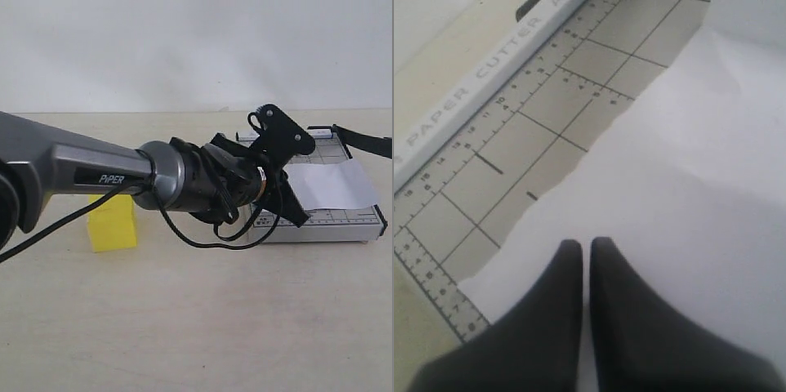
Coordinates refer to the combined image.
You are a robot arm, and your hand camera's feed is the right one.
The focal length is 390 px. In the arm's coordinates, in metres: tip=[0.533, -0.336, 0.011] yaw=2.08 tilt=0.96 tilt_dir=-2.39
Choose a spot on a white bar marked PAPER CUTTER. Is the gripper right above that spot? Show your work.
White bar marked PAPER CUTTER: at (457, 106)
Where the gripper would land: (590, 280)
Offset right in the picture ≈ -0.065 m
Offset up in the picture ≈ 0.088 m
Picture right, in the arm's axes = (cos(yaw), sin(yaw)) = (cos(2.08), sin(2.08)) = (-0.487, 0.873)
Picture up, in the arm's axes = (-sin(yaw), cos(yaw)) = (-0.873, -0.487)
Move = offset right × picture right + offset up × picture up = -0.065 × (-0.487, 0.873) + 0.088 × (-0.873, -0.487) = (-0.045, -0.100) m
New position = tip + move = (0.533, -0.336) + (-0.045, -0.100) = (0.488, -0.436) m
Distance to move = √((-0.045)² + (-0.100)²) = 0.110 m
Lined up (within 0.02 m)? 0.110 ≥ 0.02, so no
